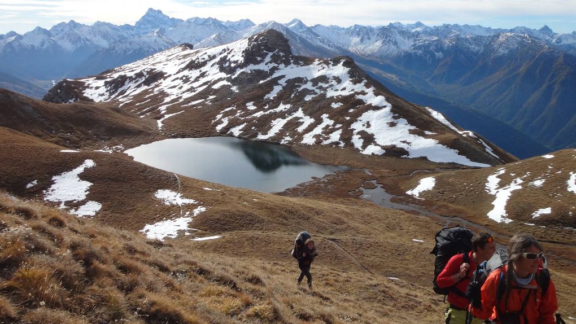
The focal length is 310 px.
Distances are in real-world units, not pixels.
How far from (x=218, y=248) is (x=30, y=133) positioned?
79.2 metres

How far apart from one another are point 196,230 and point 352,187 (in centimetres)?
4859

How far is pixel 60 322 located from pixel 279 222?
103ft

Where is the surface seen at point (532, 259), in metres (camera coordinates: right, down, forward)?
(4.94, 1.97, 6.17)

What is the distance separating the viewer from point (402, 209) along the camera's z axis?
204 feet

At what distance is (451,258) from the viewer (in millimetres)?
8299

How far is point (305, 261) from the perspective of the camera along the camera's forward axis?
16.2m

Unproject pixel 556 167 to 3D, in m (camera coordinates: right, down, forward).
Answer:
(54.90, 1.26, 62.23)

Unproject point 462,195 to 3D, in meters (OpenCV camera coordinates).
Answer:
(37.48, 7.14, 65.97)

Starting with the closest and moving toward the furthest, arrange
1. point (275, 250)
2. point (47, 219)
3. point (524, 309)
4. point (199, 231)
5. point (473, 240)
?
point (524, 309), point (473, 240), point (47, 219), point (275, 250), point (199, 231)

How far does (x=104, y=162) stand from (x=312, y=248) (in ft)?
142

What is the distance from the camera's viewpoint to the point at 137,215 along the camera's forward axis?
3723 centimetres

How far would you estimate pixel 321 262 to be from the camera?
26.1 meters

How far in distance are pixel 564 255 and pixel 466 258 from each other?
168ft

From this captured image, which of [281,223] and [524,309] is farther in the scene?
[281,223]

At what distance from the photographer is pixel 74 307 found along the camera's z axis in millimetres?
7751

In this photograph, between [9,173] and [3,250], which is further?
[9,173]

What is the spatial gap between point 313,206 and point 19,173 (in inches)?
1609

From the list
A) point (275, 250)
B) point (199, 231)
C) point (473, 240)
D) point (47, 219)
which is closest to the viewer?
point (473, 240)

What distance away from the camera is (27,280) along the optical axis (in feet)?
24.9

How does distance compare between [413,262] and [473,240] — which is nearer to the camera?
[473,240]

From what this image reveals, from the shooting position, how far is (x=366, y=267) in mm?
26451

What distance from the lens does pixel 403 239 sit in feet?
130
